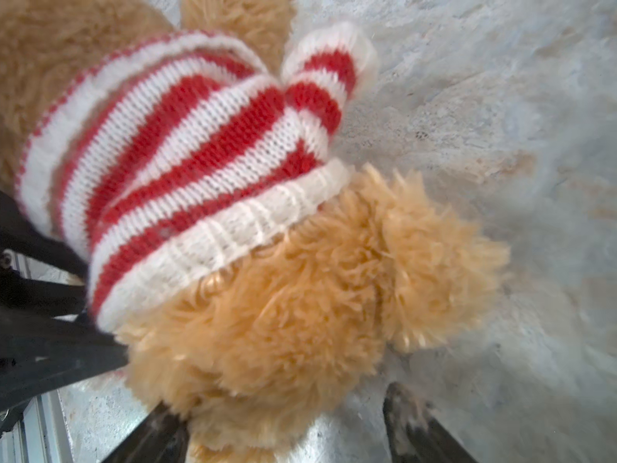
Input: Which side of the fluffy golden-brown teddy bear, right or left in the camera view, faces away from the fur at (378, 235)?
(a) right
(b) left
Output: (b) left
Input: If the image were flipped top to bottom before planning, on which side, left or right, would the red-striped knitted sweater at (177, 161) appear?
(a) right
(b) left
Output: (b) left
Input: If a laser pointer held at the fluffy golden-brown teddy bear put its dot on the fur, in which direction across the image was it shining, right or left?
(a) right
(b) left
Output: (a) right
